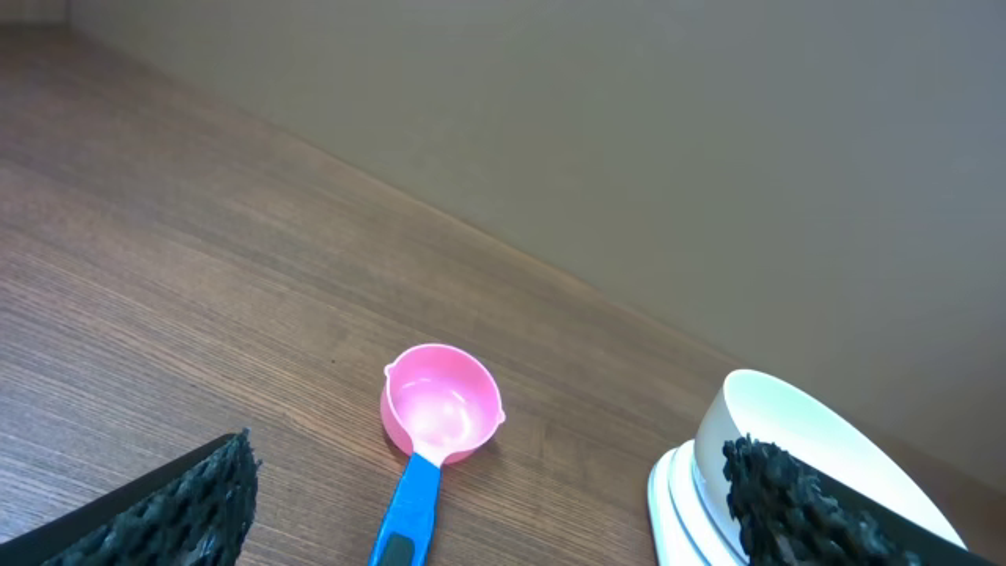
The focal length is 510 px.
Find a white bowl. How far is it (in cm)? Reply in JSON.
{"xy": [763, 409], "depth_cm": 38.2}
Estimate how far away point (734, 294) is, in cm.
63.2
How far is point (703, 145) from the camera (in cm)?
56.0
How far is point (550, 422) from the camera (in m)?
0.392
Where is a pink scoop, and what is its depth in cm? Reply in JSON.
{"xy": [442, 403], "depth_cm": 33.5}
